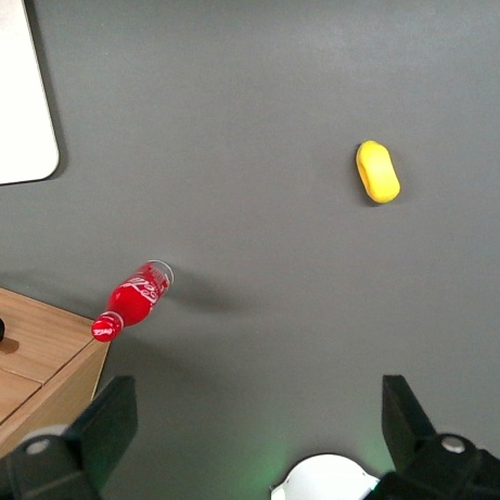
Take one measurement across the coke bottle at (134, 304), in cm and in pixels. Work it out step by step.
Actual size ≈ 5.1 cm
Opposite edges: (117, 287), (146, 316)
Size in pixels = sqrt((146 - 117)^2 + (316 - 287)^2) = 41 px
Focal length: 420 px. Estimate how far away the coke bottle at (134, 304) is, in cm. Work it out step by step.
Distance from the camera = focal length * actual size / size in pixels = 420 * 5.1 / 41 = 52.2 cm
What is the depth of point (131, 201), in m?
0.60
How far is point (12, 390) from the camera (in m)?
0.45
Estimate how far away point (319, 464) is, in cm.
67.3
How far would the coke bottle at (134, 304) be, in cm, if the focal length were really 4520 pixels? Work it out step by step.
Distance from the camera = focal length * actual size / size in pixels = 4520 * 5.1 / 41 = 562.2 cm
